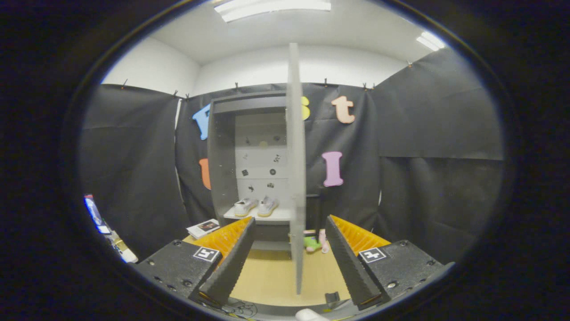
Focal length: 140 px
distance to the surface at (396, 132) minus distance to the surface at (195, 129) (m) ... -0.262
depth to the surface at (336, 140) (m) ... 1.119
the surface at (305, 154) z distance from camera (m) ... 1.133
